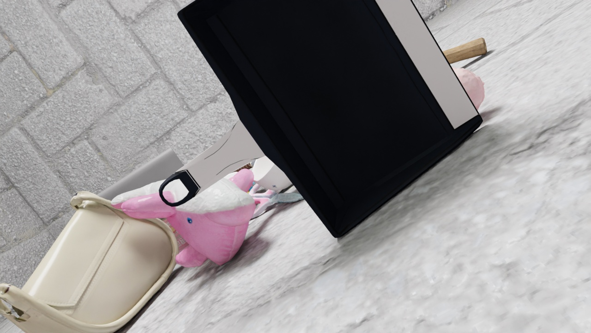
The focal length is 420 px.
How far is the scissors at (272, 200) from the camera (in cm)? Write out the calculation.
Edge pixels: (252, 217), (303, 198)
Actual span across the line of sight: about 8.4 cm
Span in the image = sqrt((303 - 252)^2 + (217 - 198)^2) = 54 px
Depth = focal length * actual span / span in the image = 420 * 8.4 / 54 = 65.3 cm
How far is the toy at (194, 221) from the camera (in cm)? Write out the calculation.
Edge pixels: (111, 201), (253, 181)
Actual span across the line of sight: about 19.7 cm
Span in the image = sqrt((253 - 111)^2 + (201 - 181)^2) = 143 px
Depth = focal length * actual span / span in the image = 420 * 19.7 / 143 = 57.9 cm
